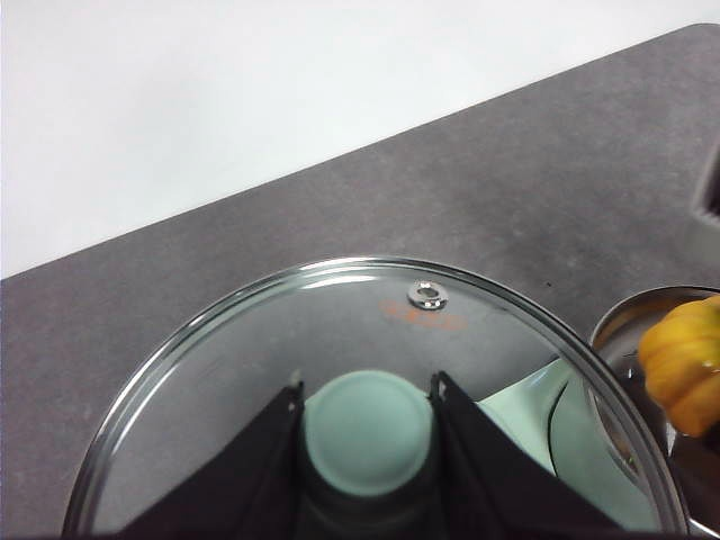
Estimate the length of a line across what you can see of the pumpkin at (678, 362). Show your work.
True span ≈ 7.1 cm
Edges: (678, 306), (678, 430)
Span in pixels = 430 - 306 = 124 px
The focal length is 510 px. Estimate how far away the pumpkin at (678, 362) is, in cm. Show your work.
Distance = focal length * true span / span in pixels = 510 * 7.1 / 124 = 29.2 cm
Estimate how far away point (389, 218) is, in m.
0.575
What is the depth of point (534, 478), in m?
0.077
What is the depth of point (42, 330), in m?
0.498
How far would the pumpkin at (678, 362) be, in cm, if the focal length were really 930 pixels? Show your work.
Distance = focal length * true span / span in pixels = 930 * 7.1 / 124 = 53.2 cm
